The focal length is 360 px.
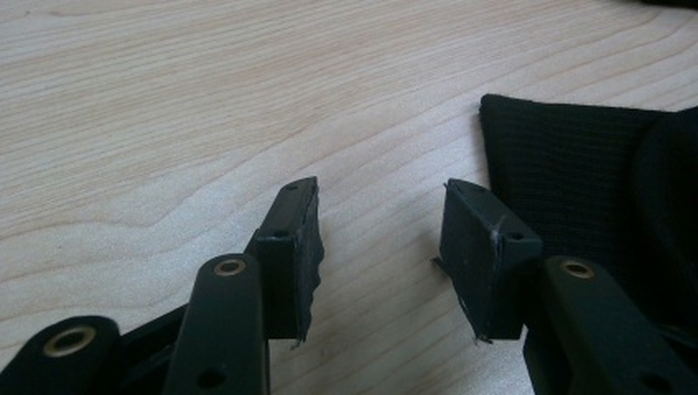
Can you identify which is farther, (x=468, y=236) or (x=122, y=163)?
(x=122, y=163)

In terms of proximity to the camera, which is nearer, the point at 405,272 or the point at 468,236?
the point at 468,236

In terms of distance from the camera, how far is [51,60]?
141mm

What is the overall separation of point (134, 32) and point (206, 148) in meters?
0.068

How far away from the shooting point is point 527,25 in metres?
0.150

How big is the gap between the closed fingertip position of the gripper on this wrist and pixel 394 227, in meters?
0.005

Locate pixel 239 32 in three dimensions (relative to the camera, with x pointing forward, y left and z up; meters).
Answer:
(0.147, 0.045, 0.069)

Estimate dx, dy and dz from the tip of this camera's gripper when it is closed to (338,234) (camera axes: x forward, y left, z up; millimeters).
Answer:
(0, 13, -4)

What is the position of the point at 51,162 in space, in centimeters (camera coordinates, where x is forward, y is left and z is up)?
(12.3, 10.3, 1.2)

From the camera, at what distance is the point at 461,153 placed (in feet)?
0.412

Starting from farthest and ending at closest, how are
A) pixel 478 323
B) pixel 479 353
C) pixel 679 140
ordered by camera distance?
pixel 679 140 > pixel 479 353 > pixel 478 323

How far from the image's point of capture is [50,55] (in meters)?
0.141

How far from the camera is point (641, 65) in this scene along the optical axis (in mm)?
142

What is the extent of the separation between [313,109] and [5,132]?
11.0cm

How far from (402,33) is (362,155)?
61mm

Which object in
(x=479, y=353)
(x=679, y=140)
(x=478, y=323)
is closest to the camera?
(x=478, y=323)

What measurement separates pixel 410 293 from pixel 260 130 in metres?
0.076

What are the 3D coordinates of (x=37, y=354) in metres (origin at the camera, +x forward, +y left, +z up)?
(0.051, 0.045, -0.022)

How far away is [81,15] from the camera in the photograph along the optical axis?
0.150 metres

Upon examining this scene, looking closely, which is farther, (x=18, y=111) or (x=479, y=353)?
(x=18, y=111)

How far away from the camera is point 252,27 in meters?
0.149

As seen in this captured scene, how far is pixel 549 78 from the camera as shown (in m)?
0.139

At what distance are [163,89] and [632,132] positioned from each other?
6.79 inches

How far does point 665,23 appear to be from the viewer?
0.151 m

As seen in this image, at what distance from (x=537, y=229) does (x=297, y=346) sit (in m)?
0.082

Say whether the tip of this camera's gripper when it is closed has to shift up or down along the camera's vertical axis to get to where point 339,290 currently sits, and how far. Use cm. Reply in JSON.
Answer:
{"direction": "down", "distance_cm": 2.0}

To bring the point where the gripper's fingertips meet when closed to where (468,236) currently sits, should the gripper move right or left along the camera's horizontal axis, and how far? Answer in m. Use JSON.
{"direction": "right", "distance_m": 0.018}
